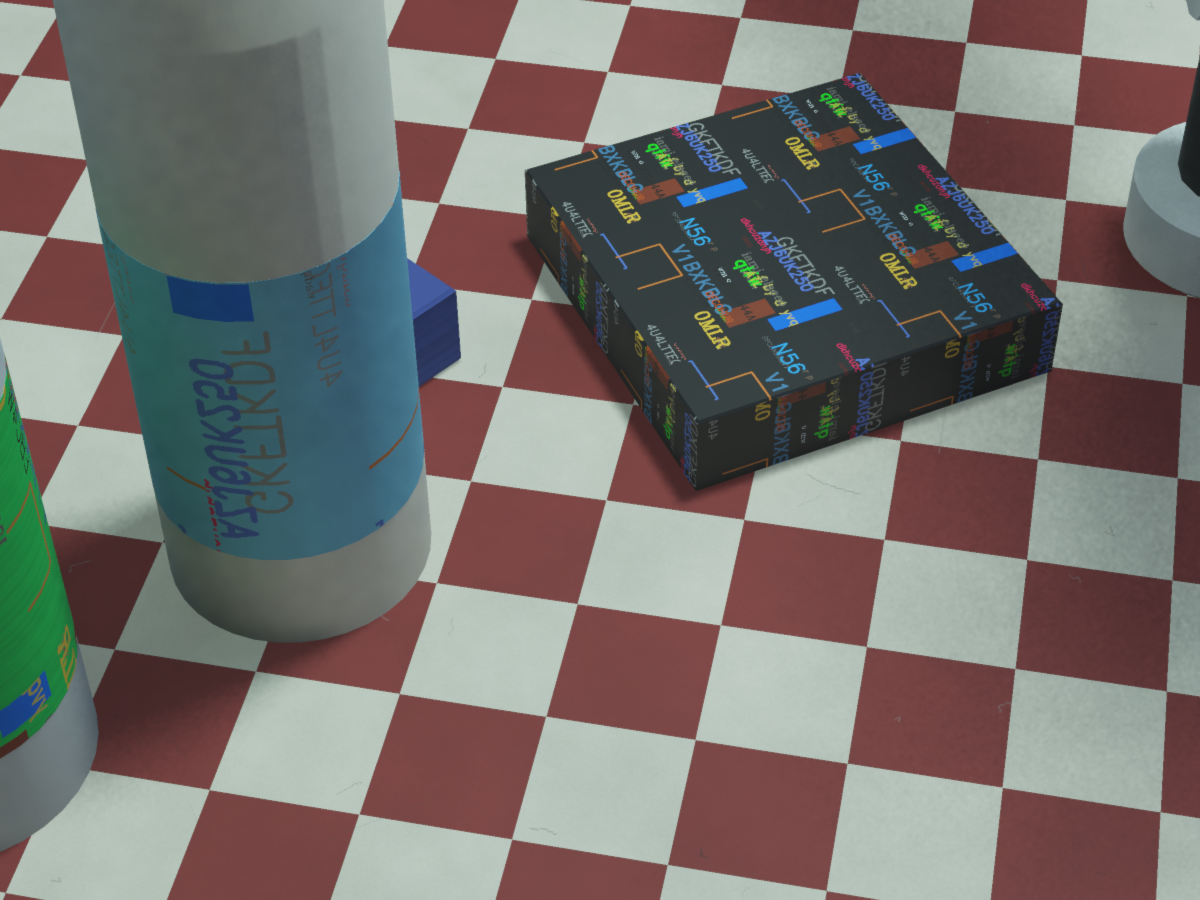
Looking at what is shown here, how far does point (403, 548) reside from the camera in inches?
30.64

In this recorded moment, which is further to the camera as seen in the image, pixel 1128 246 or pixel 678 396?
pixel 1128 246

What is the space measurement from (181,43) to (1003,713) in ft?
1.08

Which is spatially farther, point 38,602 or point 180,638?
point 180,638

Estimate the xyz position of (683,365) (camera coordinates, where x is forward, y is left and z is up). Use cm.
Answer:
(81.9, -2.8, 2.9)

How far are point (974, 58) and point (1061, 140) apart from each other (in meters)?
0.06

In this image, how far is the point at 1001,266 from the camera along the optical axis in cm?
85.3

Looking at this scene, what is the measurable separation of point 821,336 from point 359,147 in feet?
0.74

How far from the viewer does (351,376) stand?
70.9cm

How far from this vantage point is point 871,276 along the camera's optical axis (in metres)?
0.85

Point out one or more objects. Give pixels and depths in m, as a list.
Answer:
- box (787, 277): 0.850 m

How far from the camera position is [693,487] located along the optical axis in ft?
2.71

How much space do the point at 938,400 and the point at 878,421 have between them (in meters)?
0.02

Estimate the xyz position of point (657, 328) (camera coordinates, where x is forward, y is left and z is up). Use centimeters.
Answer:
(83.2, -2.0, 4.2)

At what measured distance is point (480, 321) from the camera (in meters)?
0.89

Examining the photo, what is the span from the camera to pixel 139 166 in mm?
646

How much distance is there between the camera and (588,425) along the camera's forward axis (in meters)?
0.85

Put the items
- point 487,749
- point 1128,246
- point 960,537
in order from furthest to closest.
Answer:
1. point 1128,246
2. point 960,537
3. point 487,749
